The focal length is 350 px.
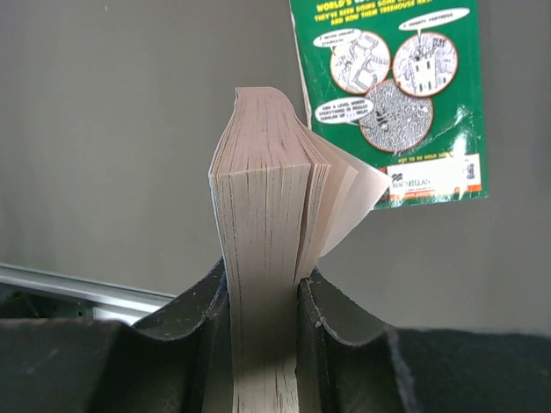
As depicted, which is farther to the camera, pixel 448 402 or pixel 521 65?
pixel 521 65

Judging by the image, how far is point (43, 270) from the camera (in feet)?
1.432

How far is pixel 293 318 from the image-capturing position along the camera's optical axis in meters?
0.112

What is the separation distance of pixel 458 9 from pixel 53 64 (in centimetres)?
39.0

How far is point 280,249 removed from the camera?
10.1cm

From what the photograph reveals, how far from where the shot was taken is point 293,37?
0.295 meters

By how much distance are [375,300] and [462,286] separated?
77mm

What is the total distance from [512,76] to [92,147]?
0.399 m

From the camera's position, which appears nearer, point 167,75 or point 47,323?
point 47,323

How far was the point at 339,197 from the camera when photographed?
0.104 meters

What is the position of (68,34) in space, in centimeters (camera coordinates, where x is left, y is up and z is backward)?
(21.4, 17.8, -35.4)

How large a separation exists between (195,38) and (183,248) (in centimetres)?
20.9

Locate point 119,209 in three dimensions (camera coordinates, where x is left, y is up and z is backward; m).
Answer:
(0.175, -0.003, -0.384)

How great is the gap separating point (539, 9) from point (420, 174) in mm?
140

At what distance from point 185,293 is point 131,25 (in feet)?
1.089

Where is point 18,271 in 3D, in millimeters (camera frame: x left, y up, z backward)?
(338, -86, -448)

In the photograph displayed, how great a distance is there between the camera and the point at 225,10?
0.305 metres

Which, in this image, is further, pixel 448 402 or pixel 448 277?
pixel 448 277

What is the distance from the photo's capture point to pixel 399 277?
1.030 feet

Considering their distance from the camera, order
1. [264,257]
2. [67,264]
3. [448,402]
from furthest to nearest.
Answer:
[67,264], [264,257], [448,402]

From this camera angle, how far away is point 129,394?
1.54 inches

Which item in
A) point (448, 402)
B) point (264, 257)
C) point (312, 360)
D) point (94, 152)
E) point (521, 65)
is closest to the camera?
point (448, 402)

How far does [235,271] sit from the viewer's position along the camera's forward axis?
10.0cm
